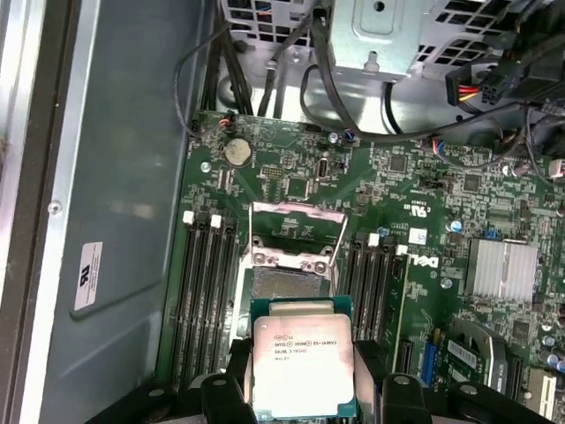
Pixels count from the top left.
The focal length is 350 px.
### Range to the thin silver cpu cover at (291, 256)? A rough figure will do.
26 cm.

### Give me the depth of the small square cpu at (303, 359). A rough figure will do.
14 cm.

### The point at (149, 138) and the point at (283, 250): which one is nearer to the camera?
The point at (149, 138).

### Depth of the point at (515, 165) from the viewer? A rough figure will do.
27 cm.

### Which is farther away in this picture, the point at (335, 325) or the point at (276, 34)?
The point at (276, 34).

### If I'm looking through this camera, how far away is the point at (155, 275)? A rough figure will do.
25 cm.

